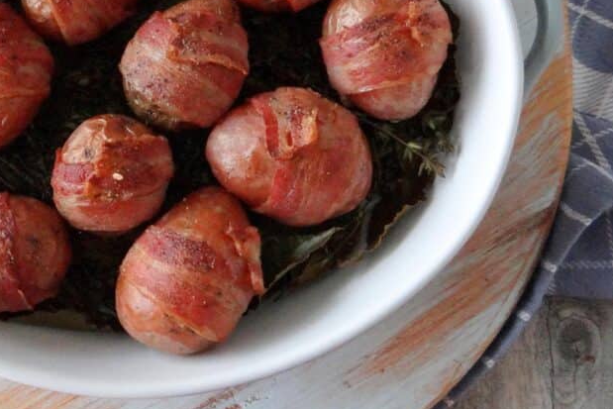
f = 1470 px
The breadth of the bacon-wrapped potato at (190, 275) is about 0.050 metres.
Relative to the camera, the white ceramic dish rim sits at a depth of 0.559 metres.
